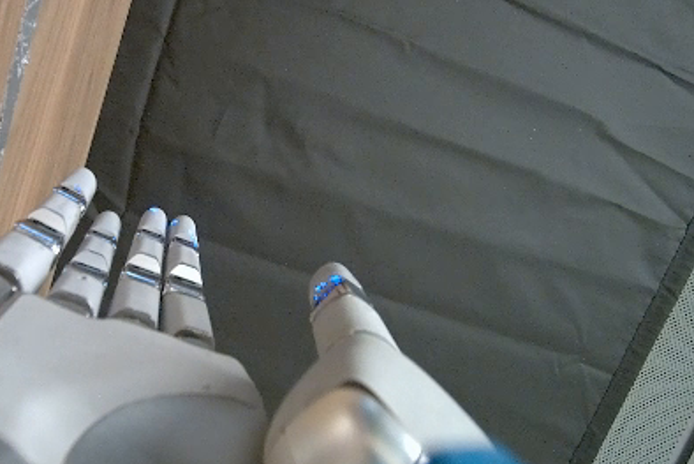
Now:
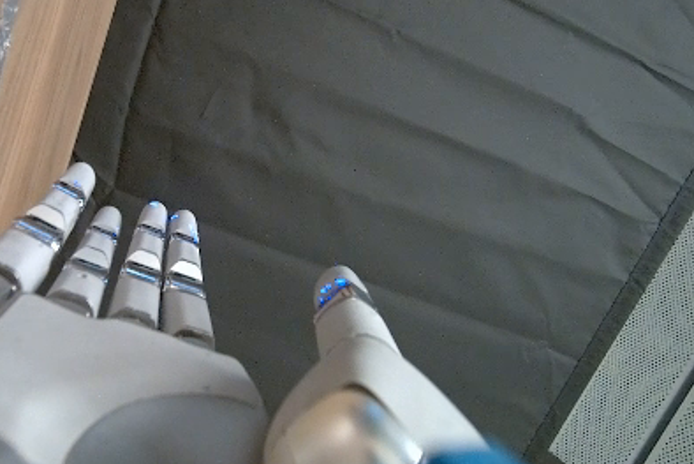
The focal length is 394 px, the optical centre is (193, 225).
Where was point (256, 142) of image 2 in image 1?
[270, 159]
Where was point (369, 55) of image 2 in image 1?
[382, 68]
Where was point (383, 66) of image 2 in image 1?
[396, 78]
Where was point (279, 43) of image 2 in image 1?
[290, 58]
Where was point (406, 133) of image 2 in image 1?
[423, 145]
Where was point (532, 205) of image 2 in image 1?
[556, 214]
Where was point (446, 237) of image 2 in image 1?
[469, 250]
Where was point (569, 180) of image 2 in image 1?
[592, 187]
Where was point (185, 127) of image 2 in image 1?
[198, 147]
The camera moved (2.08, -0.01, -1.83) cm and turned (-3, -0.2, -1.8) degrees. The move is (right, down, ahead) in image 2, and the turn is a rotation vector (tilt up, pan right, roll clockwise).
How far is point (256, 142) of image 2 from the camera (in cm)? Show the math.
Match in image 1: (270, 159)
Lens distortion: small
With the camera's turn undone = (270, 159) rotated by (3, 0.2, 1.8) degrees = (275, 140)
Shift in x = 275 - 256 = 19 px
Pixels from centre = 275 - 193 = 82 px
Depth = (focal length * move right - pixels from centre * move ahead) / shift = (394 * 2.08 - 82 * (-1.83)) / 19 = (819.52 - (-150.06)) / 19 = 969.58 / 19 = 51.0 cm
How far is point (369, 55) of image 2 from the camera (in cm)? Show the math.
Match in image 1: (382, 68)
Lens distortion: small, but non-square pixels can throw off triangulation
Depth ~ 49.5 cm
